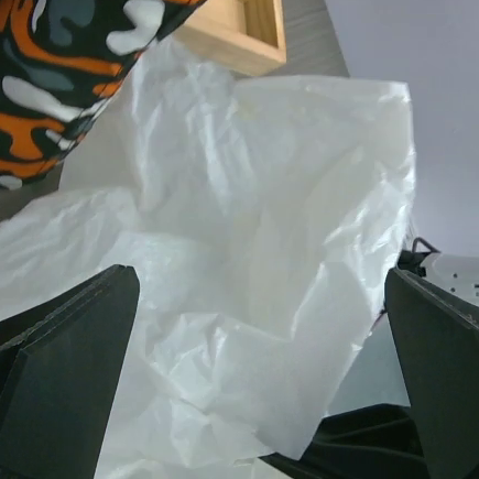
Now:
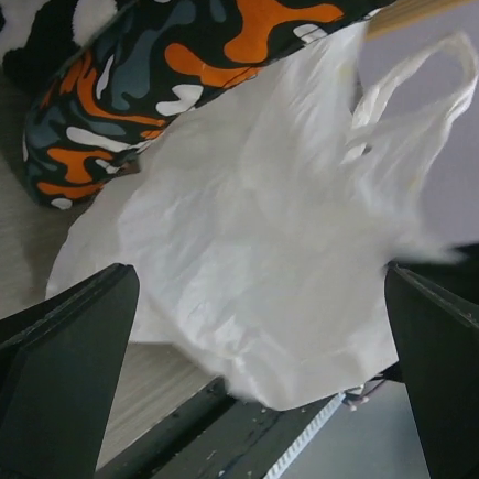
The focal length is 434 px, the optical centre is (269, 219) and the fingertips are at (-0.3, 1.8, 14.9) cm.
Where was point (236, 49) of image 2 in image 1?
out of view
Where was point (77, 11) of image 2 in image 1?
out of view
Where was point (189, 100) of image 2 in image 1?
[149, 28]
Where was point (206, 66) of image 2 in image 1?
out of view
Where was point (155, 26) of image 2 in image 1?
out of view
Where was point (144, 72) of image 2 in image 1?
out of view
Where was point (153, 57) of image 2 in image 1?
out of view
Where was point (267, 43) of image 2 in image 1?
out of view
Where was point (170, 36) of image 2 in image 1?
out of view
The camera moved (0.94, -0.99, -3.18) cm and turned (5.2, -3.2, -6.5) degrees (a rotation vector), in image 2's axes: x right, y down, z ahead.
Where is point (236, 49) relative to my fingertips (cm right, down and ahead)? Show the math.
Match in image 1: out of view, so can't triangulate
Depth by eye ≈ 17.7 cm
Right of the camera = (x - centre x) * depth / focal length = (236 - 269) * 17.7 / 434 = -1.3 cm
Down from the camera = (y - centre y) * depth / focal length = (49 - 219) * 17.7 / 434 = -6.9 cm
Offset = (right, down, depth) - fingertips = (-1.3, -6.9, 17.7) - (-0.3, 1.8, 14.9) = (-1.0, -8.7, 2.8) cm
If I closed now, would that point be between the fingertips? no
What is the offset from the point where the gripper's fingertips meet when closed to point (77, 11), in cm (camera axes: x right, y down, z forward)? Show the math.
Match in image 1: out of view, so can't triangulate
Depth by eye ≈ 21.8 cm
Right of the camera ≈ -9.8 cm
Down from the camera ≈ -10.6 cm
Offset = (right, down, depth) - fingertips = (-9.8, -10.6, 21.8) - (-0.3, 1.8, 14.9) = (-9.5, -12.4, 6.9) cm
If I closed now, would that point be between the fingertips? no
